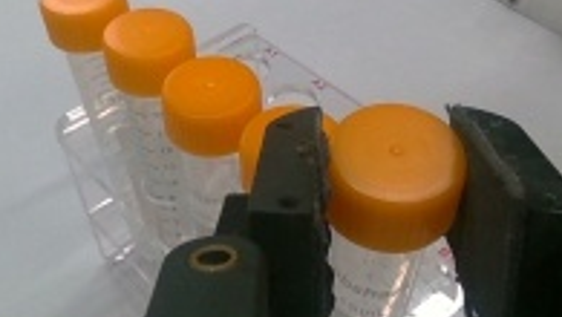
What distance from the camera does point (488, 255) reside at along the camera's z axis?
0.086 meters

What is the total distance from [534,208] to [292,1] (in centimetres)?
31.2

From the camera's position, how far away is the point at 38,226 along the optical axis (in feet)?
0.851

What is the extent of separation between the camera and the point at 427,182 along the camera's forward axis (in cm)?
9.4

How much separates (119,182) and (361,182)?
0.114 metres

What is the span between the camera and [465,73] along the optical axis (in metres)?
0.322

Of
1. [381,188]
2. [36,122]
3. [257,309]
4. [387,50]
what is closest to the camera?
[257,309]

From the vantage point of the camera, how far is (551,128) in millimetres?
293

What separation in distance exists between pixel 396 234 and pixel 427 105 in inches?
8.72

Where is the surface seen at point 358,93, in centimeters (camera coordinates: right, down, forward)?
(3.9, -3.3, 31.2)

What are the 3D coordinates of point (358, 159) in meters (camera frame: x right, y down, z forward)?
(0.012, 0.000, 0.097)

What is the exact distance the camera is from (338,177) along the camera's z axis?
3.76 inches

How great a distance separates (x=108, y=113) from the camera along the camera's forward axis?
0.174 meters

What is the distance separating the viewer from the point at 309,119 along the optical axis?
10.4 centimetres

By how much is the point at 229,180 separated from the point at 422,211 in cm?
5.6

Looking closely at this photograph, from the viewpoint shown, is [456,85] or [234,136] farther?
[456,85]

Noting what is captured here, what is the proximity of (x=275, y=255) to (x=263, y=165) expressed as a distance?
0.052 feet

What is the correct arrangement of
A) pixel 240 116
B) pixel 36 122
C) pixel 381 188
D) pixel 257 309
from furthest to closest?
pixel 36 122
pixel 240 116
pixel 381 188
pixel 257 309

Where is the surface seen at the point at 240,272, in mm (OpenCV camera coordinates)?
(-4, 13, 70)

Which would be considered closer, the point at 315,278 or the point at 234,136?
the point at 315,278

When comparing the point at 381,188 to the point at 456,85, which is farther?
the point at 456,85

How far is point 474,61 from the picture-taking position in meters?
0.328

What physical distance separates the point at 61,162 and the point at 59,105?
1.53 inches
